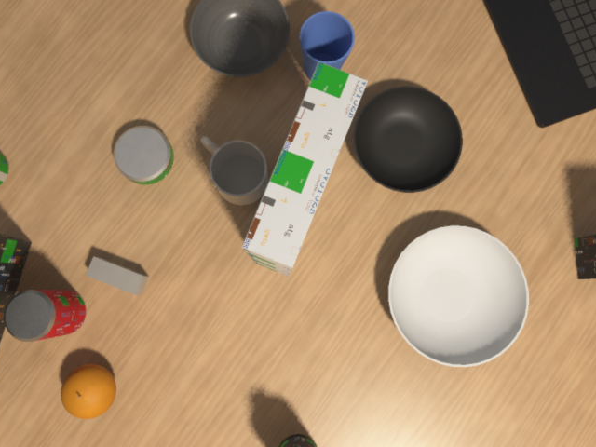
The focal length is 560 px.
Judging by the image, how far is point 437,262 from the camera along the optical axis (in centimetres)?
84.0

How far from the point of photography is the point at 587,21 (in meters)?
0.885

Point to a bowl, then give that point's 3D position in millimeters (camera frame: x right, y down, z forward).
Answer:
[458,296], at (238, 108, 836)

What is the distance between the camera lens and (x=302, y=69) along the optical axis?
34.48 inches

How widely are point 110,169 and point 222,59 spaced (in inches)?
9.57

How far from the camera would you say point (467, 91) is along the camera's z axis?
34.62 inches

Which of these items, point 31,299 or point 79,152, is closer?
point 31,299

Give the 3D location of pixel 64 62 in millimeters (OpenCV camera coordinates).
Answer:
(-367, -253, 866)

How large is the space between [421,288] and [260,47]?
44.5cm

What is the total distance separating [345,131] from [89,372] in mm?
488

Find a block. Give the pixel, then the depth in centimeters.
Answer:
[117, 276], 79.3 centimeters

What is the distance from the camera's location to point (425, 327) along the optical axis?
2.703 ft

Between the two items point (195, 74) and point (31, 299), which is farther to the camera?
point (195, 74)

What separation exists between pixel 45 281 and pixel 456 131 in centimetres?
65.2

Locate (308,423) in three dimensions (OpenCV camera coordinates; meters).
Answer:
(0.015, 0.290, 0.811)

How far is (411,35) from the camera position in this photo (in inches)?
34.95

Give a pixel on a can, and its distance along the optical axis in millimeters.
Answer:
(143, 155), 816 millimeters

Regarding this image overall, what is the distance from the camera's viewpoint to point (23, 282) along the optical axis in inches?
32.38

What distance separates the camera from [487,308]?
83.0 centimetres
